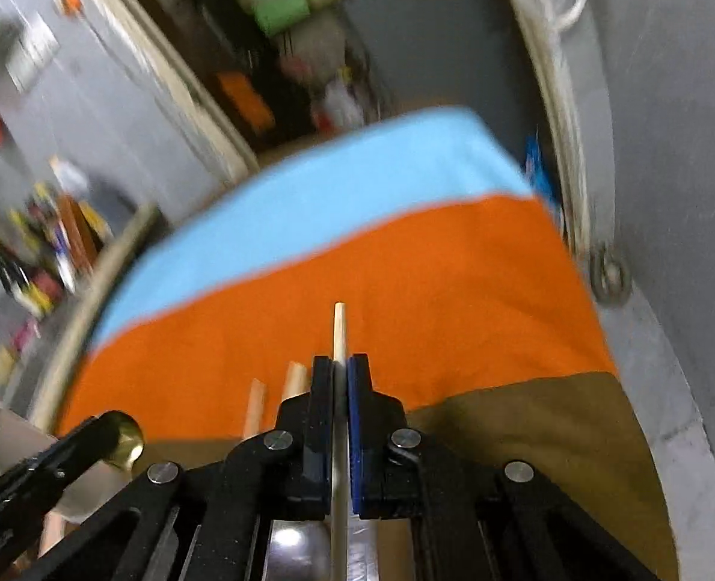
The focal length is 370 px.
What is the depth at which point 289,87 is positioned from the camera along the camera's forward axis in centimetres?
136.4

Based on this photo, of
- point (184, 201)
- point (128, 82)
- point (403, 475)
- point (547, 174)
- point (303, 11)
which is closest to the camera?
point (403, 475)

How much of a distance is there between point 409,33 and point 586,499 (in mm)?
1066

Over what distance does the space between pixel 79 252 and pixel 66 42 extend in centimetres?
48.3

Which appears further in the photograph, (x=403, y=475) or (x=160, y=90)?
(x=160, y=90)

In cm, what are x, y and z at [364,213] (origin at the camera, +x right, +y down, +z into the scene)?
(0.6, -6.3, 29.7)

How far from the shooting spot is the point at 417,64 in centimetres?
89.7

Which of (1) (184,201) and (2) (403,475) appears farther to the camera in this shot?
(1) (184,201)

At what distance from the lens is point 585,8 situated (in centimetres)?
45.6

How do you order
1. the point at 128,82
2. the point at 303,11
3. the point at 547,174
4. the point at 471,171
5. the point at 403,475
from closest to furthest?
1. the point at 403,475
2. the point at 471,171
3. the point at 128,82
4. the point at 547,174
5. the point at 303,11

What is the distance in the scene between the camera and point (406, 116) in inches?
14.38

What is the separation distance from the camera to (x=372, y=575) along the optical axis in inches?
4.77

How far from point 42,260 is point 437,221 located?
98.2 cm

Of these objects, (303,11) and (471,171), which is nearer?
(471,171)

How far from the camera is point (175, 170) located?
71.8cm

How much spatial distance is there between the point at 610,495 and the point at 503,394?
0.242ft

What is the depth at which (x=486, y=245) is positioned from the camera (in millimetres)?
228

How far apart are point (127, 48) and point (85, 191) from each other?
0.326m

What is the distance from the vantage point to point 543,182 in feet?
3.277

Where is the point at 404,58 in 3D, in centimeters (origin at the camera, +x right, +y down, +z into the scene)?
(14.1, -64.3, 88.3)

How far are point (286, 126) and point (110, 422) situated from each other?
1.509 metres

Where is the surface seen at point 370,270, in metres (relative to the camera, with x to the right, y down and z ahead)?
(0.009, -0.014, 0.256)

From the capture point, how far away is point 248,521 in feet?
0.179
